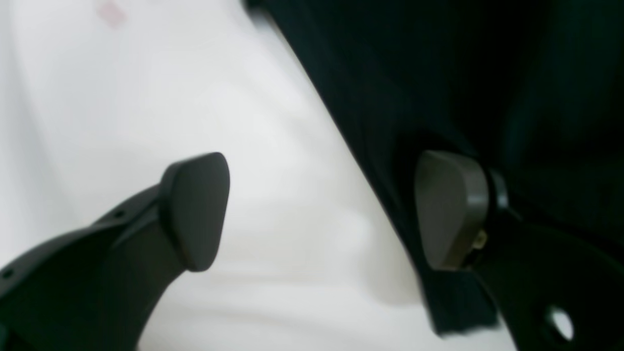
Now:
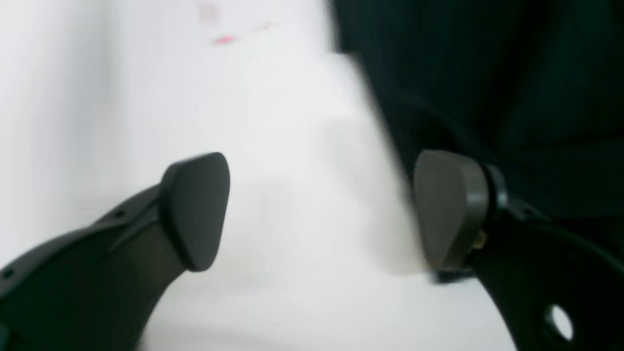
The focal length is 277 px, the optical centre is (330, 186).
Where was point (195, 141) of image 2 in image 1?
[146, 150]
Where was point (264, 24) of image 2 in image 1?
out of view
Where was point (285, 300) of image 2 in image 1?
[274, 319]
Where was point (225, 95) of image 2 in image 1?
[167, 92]
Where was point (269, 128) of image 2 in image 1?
[225, 131]
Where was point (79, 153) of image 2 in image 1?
[26, 171]
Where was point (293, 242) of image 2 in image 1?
[273, 262]
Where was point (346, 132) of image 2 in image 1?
[317, 134]
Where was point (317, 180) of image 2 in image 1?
[290, 192]
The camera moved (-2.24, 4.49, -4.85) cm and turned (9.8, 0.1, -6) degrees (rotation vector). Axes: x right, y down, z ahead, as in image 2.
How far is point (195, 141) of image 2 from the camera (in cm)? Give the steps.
Same point in image 1: (146, 150)
Lens distortion: small
Corrected for the turn = (146, 150) rotated by (-9.8, -0.1, 6) degrees = (150, 179)
Disparity in x = 150 - 195 = -45 px
Pixels from centre = 150 - 330 = -180 px
Depth = (focal length · move right - pixels from centre · move ahead) / disparity = (277 · (-2.24) - (-180) · (-4.85)) / (-45) = (-620.48 - 873) / (-45) = -1493.48 / (-45) = 33.2 cm
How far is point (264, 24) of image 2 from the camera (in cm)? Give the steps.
Same point in image 1: out of view, so can't triangulate
Depth by eye ≈ 28.2 cm
